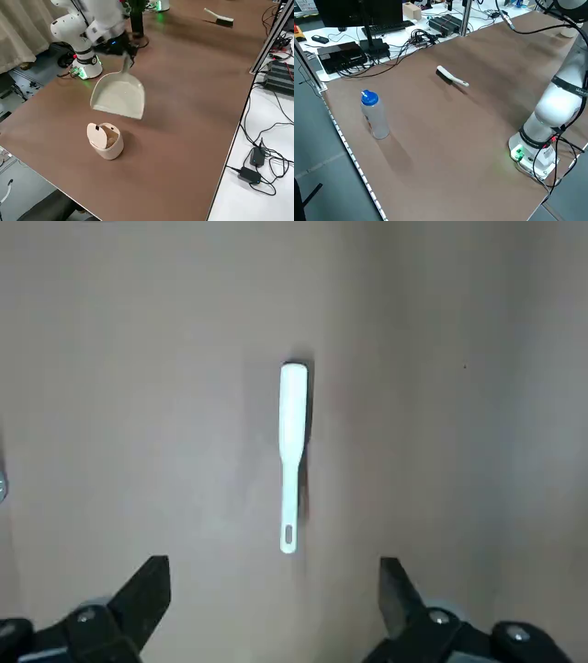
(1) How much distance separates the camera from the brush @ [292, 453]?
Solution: 53.8cm.
